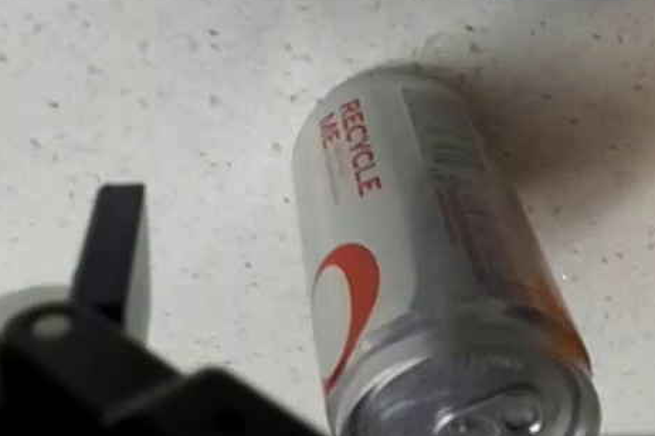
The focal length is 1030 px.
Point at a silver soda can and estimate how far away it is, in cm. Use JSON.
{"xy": [452, 357], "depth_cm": 20.3}
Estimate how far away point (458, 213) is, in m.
0.233
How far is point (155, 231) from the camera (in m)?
0.315
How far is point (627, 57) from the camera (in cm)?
29.1
